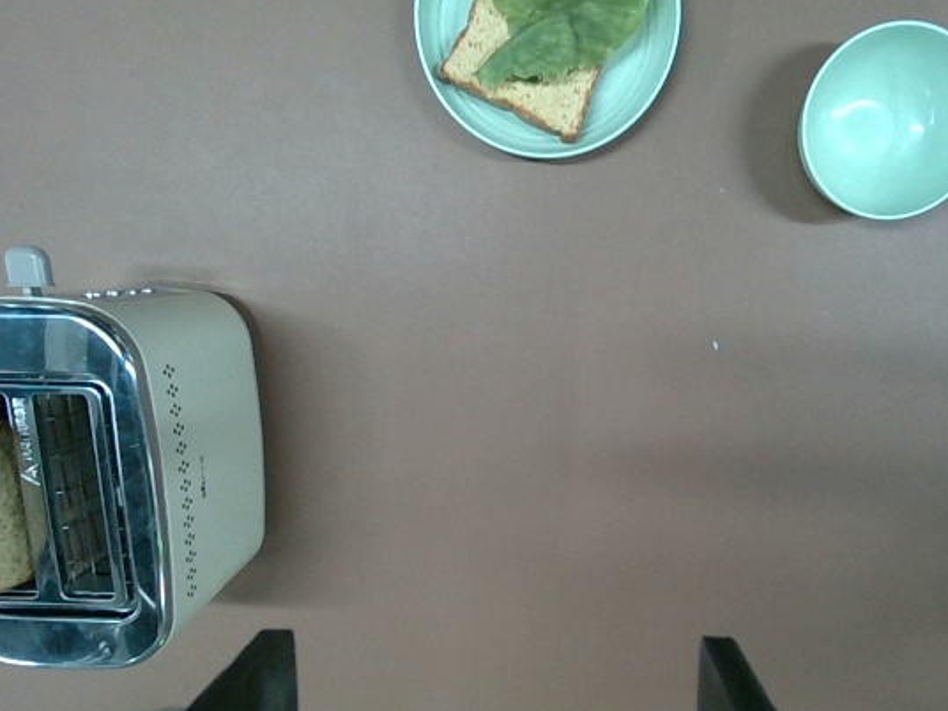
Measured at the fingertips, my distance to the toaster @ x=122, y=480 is 37.1 centimeters.
